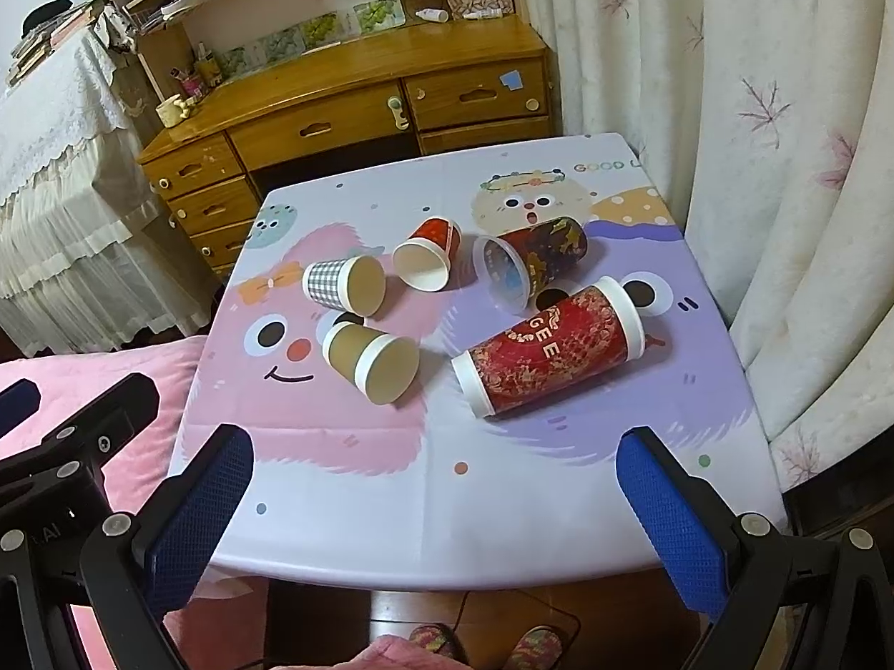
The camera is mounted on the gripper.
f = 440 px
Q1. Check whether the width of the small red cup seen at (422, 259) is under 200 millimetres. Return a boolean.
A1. True

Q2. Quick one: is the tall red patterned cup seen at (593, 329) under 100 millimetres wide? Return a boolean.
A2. True

